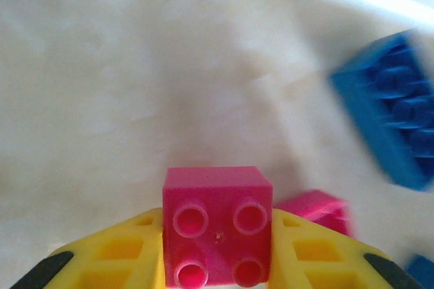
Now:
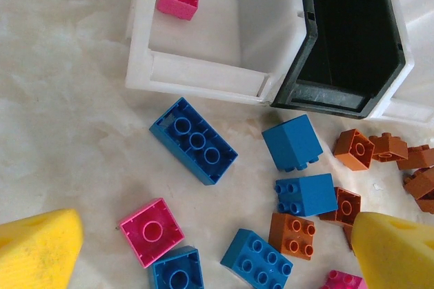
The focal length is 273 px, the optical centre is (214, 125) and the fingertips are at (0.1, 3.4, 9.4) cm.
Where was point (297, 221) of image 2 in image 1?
out of view
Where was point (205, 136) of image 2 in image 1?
[426, 109]
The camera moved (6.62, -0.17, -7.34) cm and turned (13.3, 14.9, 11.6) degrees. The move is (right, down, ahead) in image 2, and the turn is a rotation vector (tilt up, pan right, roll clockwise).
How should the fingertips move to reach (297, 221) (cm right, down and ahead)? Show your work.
Match in image 1: out of view, so can't triangulate
Depth ≈ 22.3 cm
Right of the camera = (x - centre x) * depth / focal length = (297 - 214) * 22.3 / 273 = 6.8 cm
Down from the camera = (y - centre y) * depth / focal length = (221 - 125) * 22.3 / 273 = 7.8 cm
Offset = (right, down, depth) - fingertips = (6.8, 7.8, 22.3) - (0.1, 3.4, 9.4) = (6.7, 4.4, 12.9) cm
Between the fingers? no
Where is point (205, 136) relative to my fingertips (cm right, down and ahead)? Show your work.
Match in image 1: (426, 109)
Lens distortion: small
Without the rotation = (426, 109) rotated by (-13.3, -14.9, -11.6) degrees = (329, 140)
Parallax in x = 329 - 205 = 124 px
Pixels from centre = 329 - 214 = 115 px
Depth = (focal length * move right - pixels from centre * move ahead) / parallax = (273 * 6.62 - 115 * (-7.34)) / 124 = (1807.26 - (-844.1)) / 124 = 2651.36 / 124 = 21.4 cm
Right of the camera = (x - centre x) * depth / focal length = (205 - 214) * 21.4 / 273 = -0.7 cm
Down from the camera = (y - centre y) * depth / focal length = (136 - 125) * 21.4 / 273 = 0.9 cm
Offset = (right, down, depth) - fingertips = (-0.7, 0.9, 21.4) - (0.1, 3.4, 9.4) = (-0.8, -2.5, 12.0) cm
Between the fingers? no
